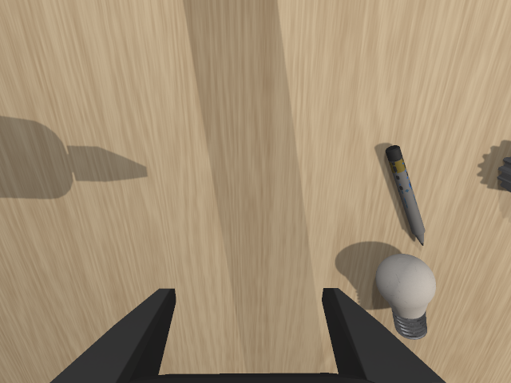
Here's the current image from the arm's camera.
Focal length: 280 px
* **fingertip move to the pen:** 11.6 cm to the right; 0.3 cm up; 9.8 cm forward
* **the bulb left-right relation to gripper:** right
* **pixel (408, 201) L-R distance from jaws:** 12.0 cm to the right
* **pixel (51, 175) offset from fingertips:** 15.9 cm to the left; 0.9 cm up; 12.2 cm forward
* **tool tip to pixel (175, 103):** 14.3 cm
